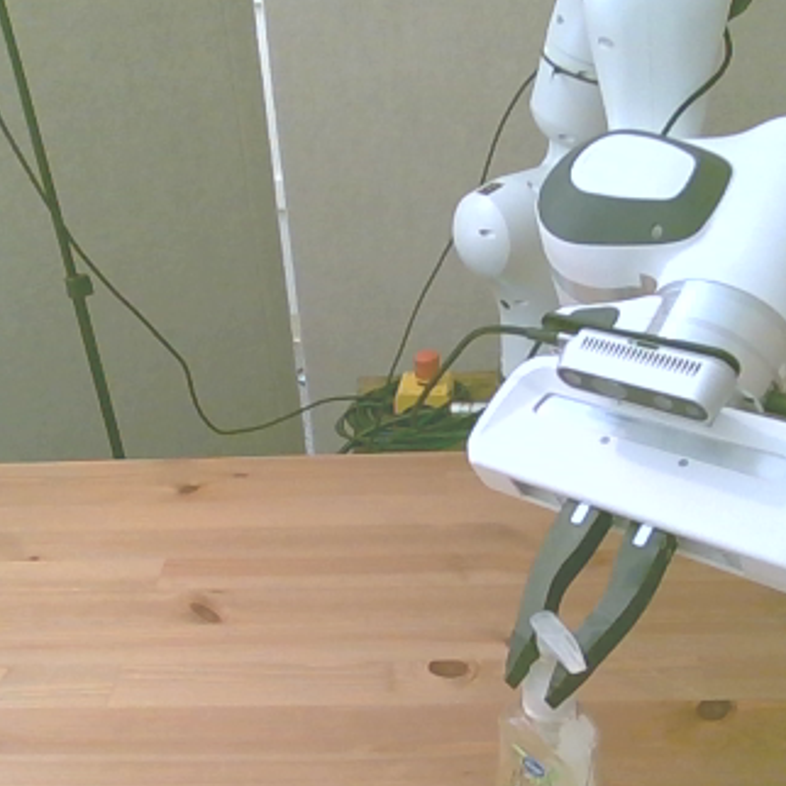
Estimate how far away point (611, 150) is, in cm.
53.0
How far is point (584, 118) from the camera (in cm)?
68.2
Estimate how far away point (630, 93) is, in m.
0.669
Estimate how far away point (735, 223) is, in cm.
50.3
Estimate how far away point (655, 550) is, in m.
0.474
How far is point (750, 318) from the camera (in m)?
0.482
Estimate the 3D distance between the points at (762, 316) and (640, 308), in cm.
6.2
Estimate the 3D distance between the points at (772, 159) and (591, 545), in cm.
22.9
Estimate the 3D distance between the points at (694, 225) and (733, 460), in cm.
13.0
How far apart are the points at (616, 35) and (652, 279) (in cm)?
22.4
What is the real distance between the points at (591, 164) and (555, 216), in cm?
3.3
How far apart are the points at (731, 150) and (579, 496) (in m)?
0.212
